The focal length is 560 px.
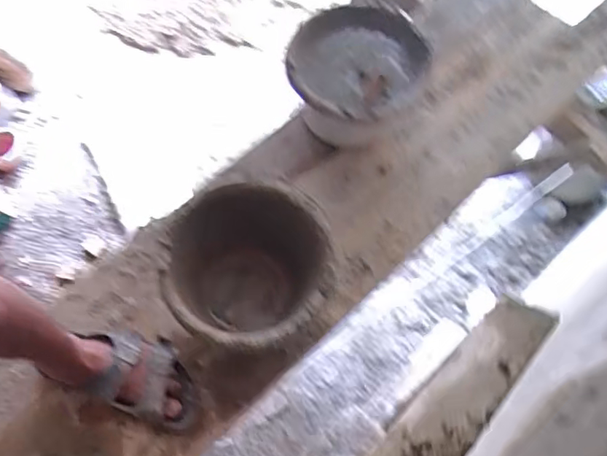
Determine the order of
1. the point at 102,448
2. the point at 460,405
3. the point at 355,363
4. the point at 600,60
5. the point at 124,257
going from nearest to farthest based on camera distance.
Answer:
1. the point at 460,405
2. the point at 102,448
3. the point at 124,257
4. the point at 600,60
5. the point at 355,363

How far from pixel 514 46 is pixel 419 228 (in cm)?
51.8

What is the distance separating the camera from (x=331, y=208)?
1040 mm

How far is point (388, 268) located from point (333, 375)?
1.978 m

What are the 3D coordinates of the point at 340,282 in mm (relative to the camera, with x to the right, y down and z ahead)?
(60, 90, 925)

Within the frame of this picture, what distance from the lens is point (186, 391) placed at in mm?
851

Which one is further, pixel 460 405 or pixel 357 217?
pixel 357 217

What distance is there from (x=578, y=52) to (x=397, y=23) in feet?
1.408

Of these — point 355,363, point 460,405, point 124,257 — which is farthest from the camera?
point 355,363

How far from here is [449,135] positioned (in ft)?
3.696

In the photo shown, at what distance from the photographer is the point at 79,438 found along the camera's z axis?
0.804 m

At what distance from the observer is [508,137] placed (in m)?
1.108

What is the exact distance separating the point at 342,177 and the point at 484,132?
293mm

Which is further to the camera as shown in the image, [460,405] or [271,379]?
[271,379]

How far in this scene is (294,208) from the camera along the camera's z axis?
852 mm

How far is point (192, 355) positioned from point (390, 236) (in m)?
0.397

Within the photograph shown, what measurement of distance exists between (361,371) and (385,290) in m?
0.430

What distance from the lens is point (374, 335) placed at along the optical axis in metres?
2.922

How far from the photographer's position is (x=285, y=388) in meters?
2.771

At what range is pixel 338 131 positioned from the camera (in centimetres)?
102.0

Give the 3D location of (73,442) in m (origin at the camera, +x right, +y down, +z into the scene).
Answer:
(-0.348, 0.325, 0.802)

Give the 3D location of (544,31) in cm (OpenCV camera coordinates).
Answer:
(50.3, -41.1, 126.5)

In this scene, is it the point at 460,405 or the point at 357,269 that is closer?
the point at 460,405
